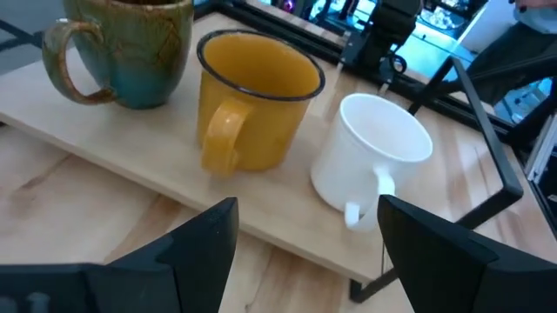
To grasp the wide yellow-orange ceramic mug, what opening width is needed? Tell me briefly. Approximately 9.6 cm.
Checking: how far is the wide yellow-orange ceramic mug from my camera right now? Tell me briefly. About 29.8 cm.
